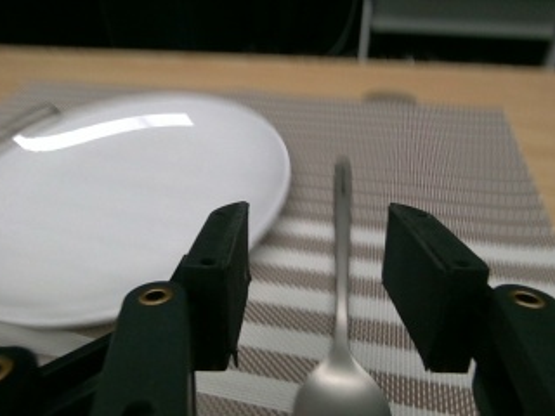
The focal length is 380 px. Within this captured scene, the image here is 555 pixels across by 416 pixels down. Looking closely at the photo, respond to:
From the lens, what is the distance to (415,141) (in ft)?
0.883

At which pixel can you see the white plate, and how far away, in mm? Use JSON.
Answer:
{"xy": [92, 208], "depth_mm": 232}

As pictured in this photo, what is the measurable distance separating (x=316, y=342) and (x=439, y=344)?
0.096 metres

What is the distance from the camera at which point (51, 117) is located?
0.330 meters

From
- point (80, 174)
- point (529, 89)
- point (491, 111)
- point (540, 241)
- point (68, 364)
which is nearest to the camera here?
point (68, 364)

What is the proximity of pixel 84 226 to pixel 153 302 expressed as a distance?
180 mm

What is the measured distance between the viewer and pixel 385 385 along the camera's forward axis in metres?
0.147

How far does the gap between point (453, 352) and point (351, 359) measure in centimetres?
8.9

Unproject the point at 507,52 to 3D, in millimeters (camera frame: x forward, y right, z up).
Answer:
(1702, 1060, 716)

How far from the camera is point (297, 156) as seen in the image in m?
0.263

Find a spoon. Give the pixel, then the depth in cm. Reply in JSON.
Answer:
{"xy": [340, 286], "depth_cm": 18.3}

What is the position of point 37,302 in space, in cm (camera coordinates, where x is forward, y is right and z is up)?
(17.3, -10.9, -4.3)

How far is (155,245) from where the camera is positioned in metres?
0.206

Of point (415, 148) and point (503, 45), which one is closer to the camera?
point (415, 148)

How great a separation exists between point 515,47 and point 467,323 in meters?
2.060

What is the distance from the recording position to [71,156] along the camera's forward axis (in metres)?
0.271

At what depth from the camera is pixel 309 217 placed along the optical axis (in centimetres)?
21.8

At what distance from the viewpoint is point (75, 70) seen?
0.406 metres

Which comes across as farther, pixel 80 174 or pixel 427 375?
pixel 80 174
